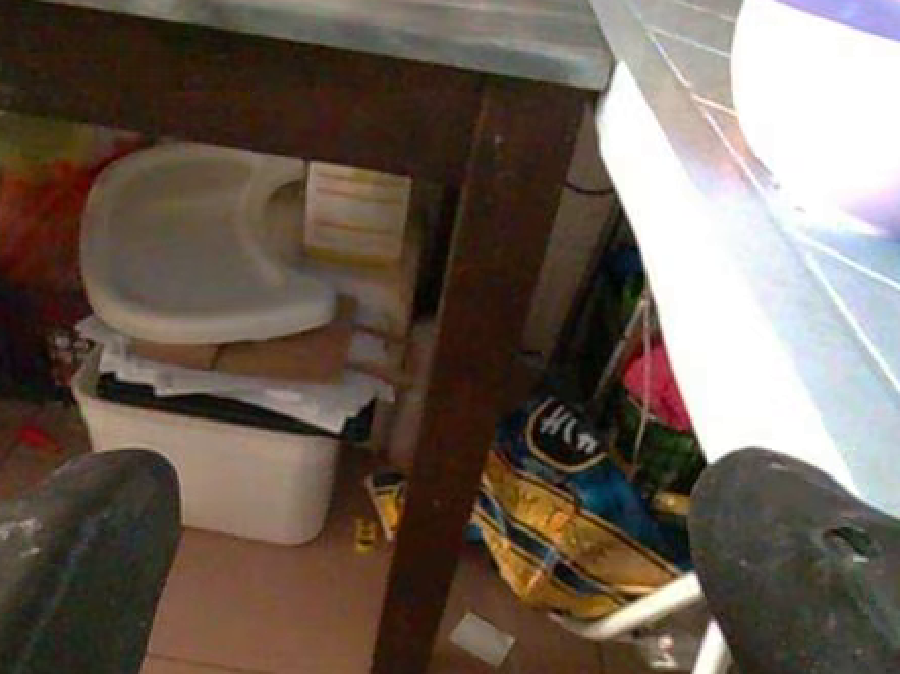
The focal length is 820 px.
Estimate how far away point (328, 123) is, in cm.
50.2
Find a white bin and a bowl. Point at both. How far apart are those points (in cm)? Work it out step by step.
White bin: at (255, 481), depth ≈ 97.2 cm
Bowl: at (880, 102), depth ≈ 24.3 cm
Difference across the image ≈ 33.5 cm
Depth difference = 97.2 − 24.3 = 72.9 cm
Distance = √(difference across the image² + depth difference²) = √(33.5² + 72.9²) = 80.2 cm
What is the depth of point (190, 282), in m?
0.97
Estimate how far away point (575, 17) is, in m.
0.51
